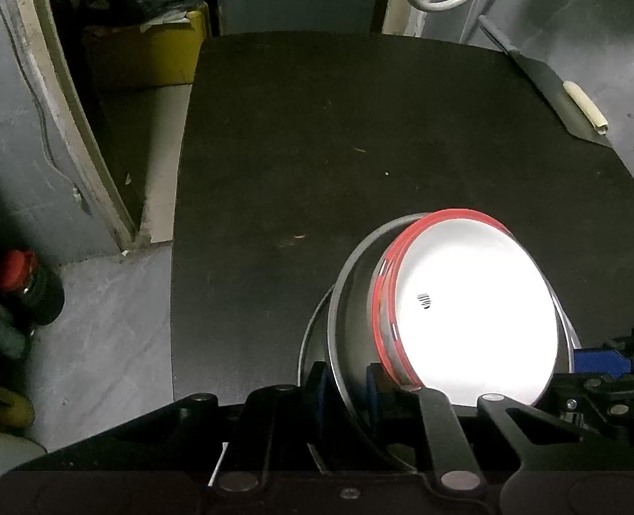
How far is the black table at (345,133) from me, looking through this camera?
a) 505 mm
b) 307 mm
b
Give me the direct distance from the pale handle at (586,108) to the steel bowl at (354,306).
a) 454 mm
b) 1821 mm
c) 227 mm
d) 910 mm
a
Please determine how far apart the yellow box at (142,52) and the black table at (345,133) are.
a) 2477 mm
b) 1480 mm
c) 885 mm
b
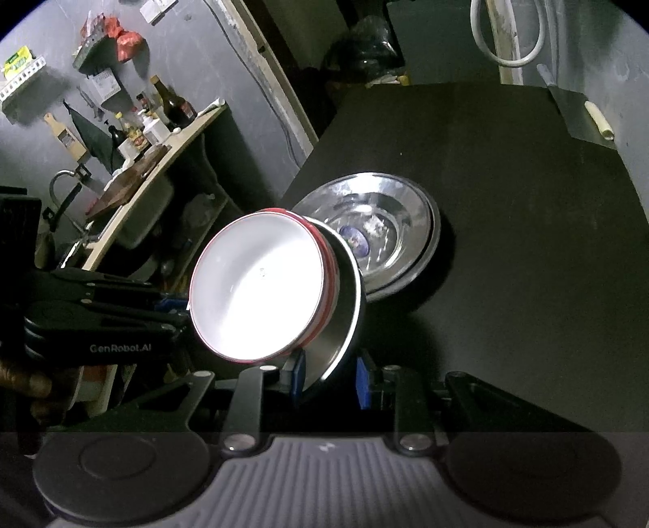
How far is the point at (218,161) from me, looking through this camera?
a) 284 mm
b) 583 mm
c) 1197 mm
c
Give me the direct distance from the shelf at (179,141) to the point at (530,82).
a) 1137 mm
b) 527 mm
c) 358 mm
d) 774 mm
a
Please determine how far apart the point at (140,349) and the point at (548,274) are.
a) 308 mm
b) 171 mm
a
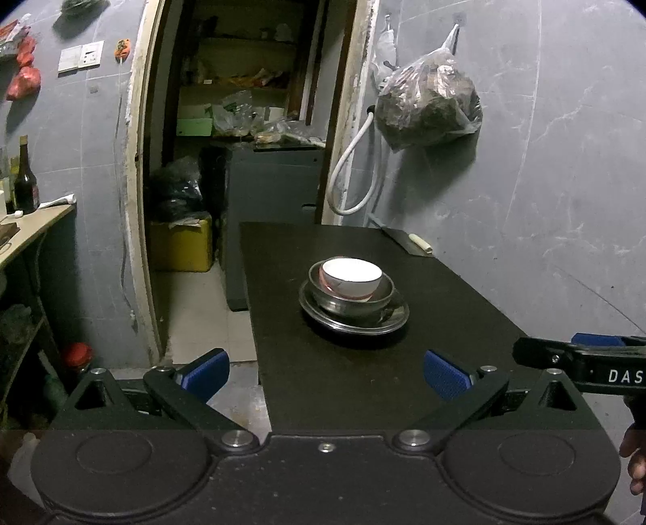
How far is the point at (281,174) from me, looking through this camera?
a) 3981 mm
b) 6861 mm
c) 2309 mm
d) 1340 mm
d
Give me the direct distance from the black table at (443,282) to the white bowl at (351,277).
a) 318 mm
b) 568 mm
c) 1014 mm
a
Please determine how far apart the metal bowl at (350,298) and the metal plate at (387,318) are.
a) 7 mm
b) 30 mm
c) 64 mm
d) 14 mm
c
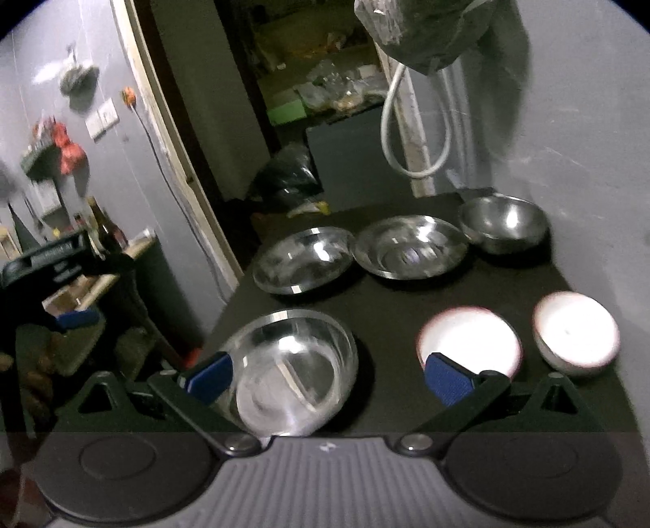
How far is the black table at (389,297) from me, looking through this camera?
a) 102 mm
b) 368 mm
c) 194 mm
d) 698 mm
b
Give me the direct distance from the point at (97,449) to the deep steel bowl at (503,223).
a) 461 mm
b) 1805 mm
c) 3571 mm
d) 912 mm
a
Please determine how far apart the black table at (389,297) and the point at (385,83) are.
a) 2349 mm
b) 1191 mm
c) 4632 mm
b
